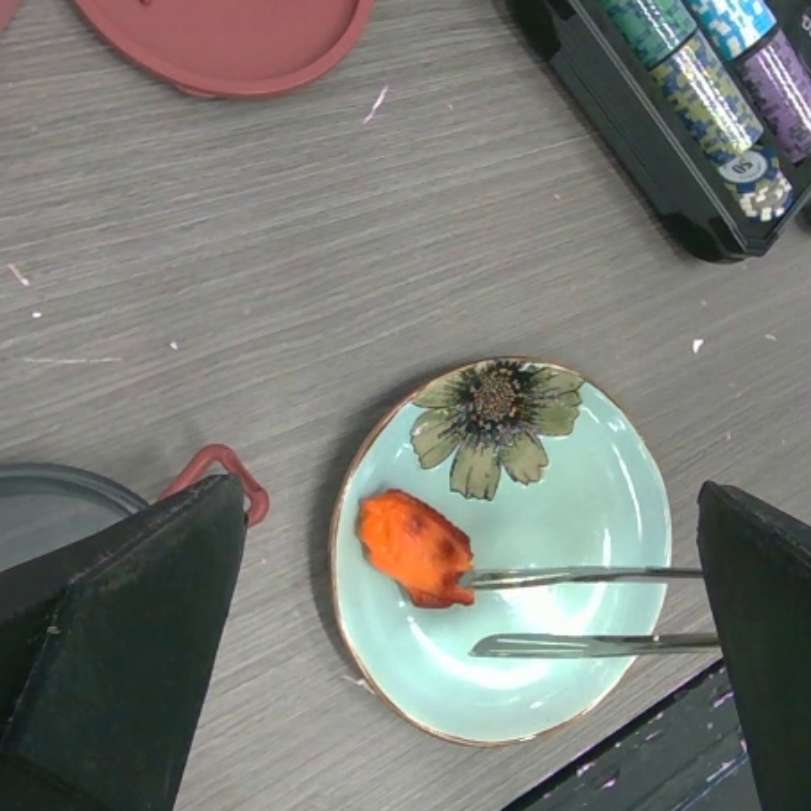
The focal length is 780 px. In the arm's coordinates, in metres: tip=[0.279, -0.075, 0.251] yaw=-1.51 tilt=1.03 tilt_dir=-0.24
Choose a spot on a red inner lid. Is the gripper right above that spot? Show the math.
Red inner lid: at (237, 36)
Spot straight below the gripper: (248, 477)
Gap right in the picture ≈ -0.014 m
Gap up in the picture ≈ 0.205 m
Picture right, in the arm's axes = (cos(yaw), sin(yaw)) = (cos(-1.51), sin(-1.51)) = (0.061, -0.998)
Picture up, in the arm's axes = (-sin(yaw), cos(yaw)) = (0.998, 0.061)
Move = gap right * picture right + gap up * picture up = -0.014 * (0.061, -0.998) + 0.205 * (0.998, 0.061) = (0.204, 0.026) m
New position = tip + move = (0.279, -0.075) + (0.204, 0.026) = (0.483, -0.049) m
Length of the move = sqrt(0.204^2 + 0.026^2) = 0.206 m
Lined up (within 0.02 m)? 0.206 >= 0.02, so no
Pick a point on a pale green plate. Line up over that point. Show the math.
Pale green plate: at (589, 518)
Spot straight below the gripper: (248, 477)
Gap right in the picture ≈ 0.187 m
Gap up in the picture ≈ -0.024 m
Picture right, in the arm's axes = (cos(yaw), sin(yaw)) = (cos(-1.51), sin(-1.51)) = (0.061, -0.998)
Picture up, in the arm's axes = (-sin(yaw), cos(yaw)) = (0.998, 0.061)
Move = gap right * picture right + gap up * picture up = 0.187 * (0.061, -0.998) + (-0.024) * (0.998, 0.061) = (-0.013, -0.188) m
New position = tip + move = (0.279, -0.075) + (-0.013, -0.188) = (0.266, -0.263) m
Length of the move = sqrt((-0.013)^2 + (-0.188)^2) = 0.188 m
Lined up to begin with (within 0.02 m)? 0.188 >= 0.02, so no
